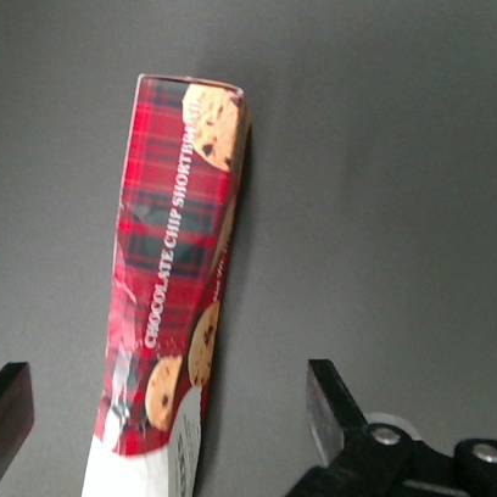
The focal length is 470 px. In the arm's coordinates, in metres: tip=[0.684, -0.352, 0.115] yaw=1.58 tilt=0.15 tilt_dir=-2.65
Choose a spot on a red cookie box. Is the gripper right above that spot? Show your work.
Red cookie box: pixel (173, 278)
Spot straight below the gripper: (171, 347)
Offset right in the picture ≈ 0.001 m
Offset up in the picture ≈ 0.027 m
Picture right, in the arm's axes = (cos(yaw), sin(yaw)) = (cos(1.58), sin(1.58)) = (-0.009, 1.000)
Picture up, in the arm's axes = (-sin(yaw), cos(yaw)) = (-1.000, -0.009)
Move = offset right × picture right + offset up × picture up = 0.001 × (-0.009, 1.000) + 0.027 × (-1.000, -0.009) = (-0.027, 0.001) m
New position = tip + move = (0.684, -0.352) + (-0.027, 0.001) = (0.657, -0.351) m
Distance to move = √((-0.027)² + 0.001²) = 0.027 m
Lined up (within 0.02 m)? 0.027 ≥ 0.02, so no
